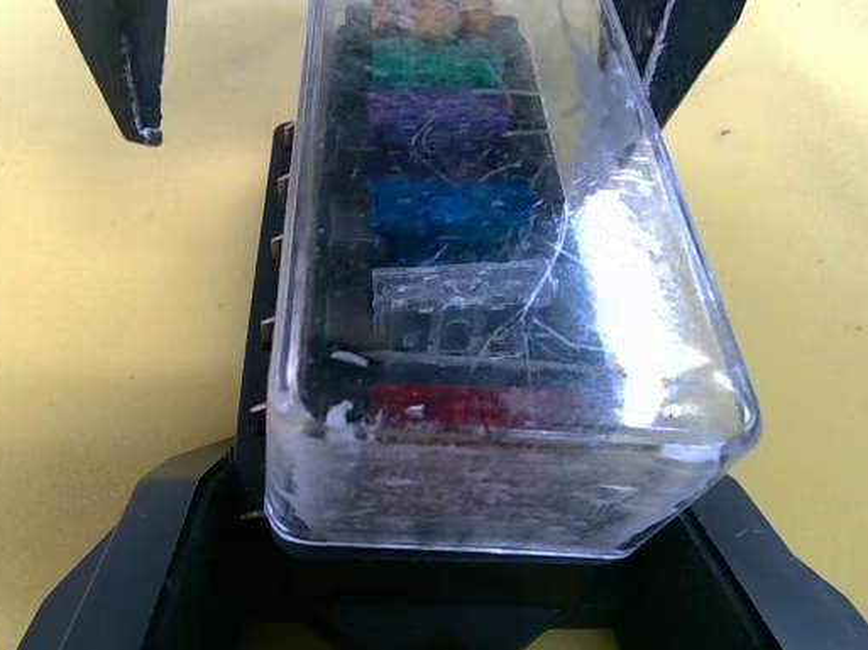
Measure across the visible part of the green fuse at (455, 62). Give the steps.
Actual size: about 1.7 cm
Opposite edges: (373, 62), (503, 62)
Size in the image = 503 - 373 = 130 px
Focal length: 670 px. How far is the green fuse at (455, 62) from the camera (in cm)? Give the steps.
Distance = focal length * actual size / size in the image = 670 * 1.7 / 130 = 8.8 cm
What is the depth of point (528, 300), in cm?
6.4
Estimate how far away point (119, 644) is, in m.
0.06
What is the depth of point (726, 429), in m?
0.06
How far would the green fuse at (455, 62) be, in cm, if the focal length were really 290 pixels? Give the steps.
Distance = focal length * actual size / size in the image = 290 * 1.7 / 130 = 3.8 cm
